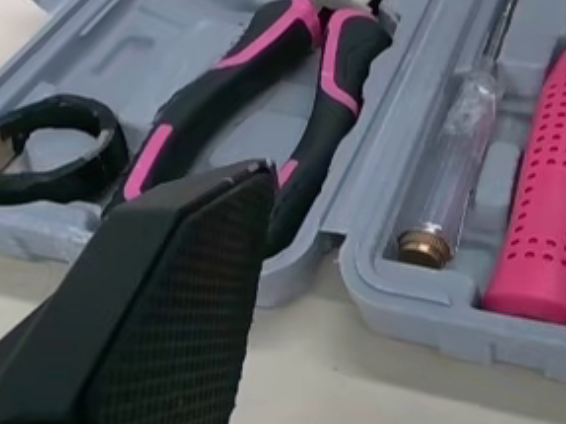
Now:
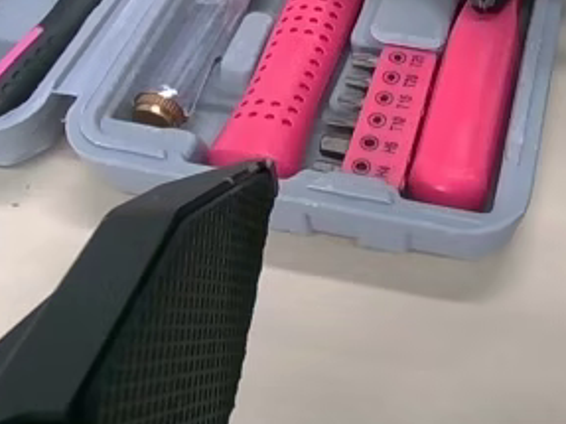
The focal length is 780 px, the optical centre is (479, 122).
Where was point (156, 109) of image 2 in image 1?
[425, 248]
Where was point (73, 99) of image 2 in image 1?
[342, 238]
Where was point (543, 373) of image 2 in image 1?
out of view
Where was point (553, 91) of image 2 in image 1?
out of view
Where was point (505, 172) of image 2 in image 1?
out of view
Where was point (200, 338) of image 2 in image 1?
on the gripper
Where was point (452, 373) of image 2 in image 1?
out of view
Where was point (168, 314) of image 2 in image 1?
on the gripper
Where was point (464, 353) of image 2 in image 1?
out of view
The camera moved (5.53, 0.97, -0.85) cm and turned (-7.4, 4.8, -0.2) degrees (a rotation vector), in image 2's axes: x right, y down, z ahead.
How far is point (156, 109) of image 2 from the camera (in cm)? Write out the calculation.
In image 1: (425, 248)
Lens distortion: small
With the camera's turn undone = (425, 248) rotated by (7.4, -4.8, 0.2) degrees = (360, 147)
Disparity in x = 360 − 156 = 204 px
Pixels from centre = 360 − 479 = -119 px
Depth = (focal length × move right − pixels from centre × move ahead) / disparity = (780 × 5.53 − (-119) × (-0.85)) / 204 = (4313.4 − 101.15) / 204 = 4212.25 / 204 = 20.6 cm
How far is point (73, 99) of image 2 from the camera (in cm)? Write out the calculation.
In image 1: (342, 238)
Lens distortion: small
With the camera's turn undone = (342, 238) rotated by (7.4, -4.8, 0.2) degrees = (275, 137)
Disparity in x = 275 − 73 = 202 px
Pixels from centre = 275 − 479 = -204 px
Depth = (focal length × move right − pixels from centre × move ahead) / disparity = (780 × 5.53 − (-204) × (-0.85)) / 202 = (4313.4 − 173.4) / 202 = 4140 / 202 = 20.5 cm
